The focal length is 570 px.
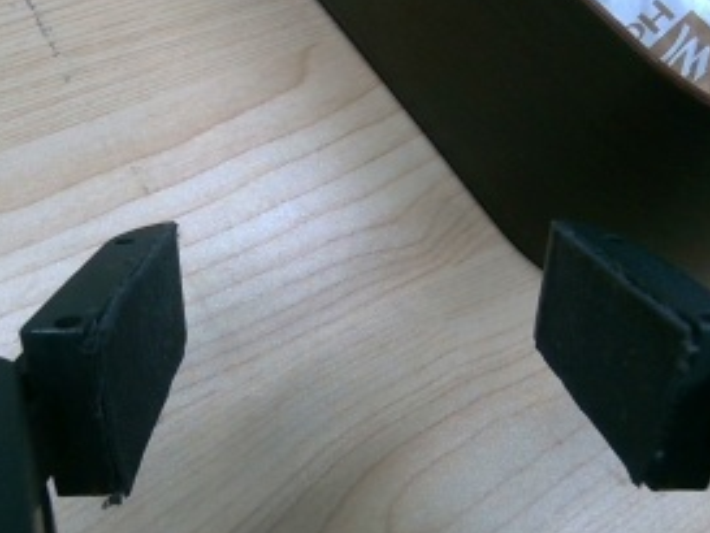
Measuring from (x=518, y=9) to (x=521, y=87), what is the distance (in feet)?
0.052

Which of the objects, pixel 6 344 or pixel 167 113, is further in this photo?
pixel 167 113

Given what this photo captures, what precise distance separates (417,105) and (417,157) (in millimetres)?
15

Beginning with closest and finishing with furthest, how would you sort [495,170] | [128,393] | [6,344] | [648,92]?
1. [128,393]
2. [648,92]
3. [6,344]
4. [495,170]

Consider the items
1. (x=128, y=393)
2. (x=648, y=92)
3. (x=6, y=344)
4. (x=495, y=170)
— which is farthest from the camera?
(x=495, y=170)

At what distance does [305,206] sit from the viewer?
15.0 centimetres

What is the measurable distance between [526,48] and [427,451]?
0.088 meters

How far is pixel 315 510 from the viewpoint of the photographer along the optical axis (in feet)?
0.381

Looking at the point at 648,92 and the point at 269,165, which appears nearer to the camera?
the point at 648,92

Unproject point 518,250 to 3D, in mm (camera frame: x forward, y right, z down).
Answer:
(152, 43, -4)

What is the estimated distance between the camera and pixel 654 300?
0.250ft

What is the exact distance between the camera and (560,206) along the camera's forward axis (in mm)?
131

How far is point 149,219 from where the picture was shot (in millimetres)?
142

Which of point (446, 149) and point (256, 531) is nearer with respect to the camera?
point (256, 531)

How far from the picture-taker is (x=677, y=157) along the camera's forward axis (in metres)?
0.104

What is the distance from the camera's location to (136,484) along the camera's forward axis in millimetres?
113

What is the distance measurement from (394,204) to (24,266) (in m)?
0.094

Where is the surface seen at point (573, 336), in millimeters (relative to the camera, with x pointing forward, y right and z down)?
(94, 35, 11)

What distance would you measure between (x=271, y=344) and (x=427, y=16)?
90 millimetres

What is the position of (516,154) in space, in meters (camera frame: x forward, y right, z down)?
(0.136, 0.038, -0.026)

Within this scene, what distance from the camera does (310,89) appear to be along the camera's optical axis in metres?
0.169

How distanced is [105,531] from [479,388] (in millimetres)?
86

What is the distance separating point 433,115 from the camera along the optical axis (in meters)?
0.158
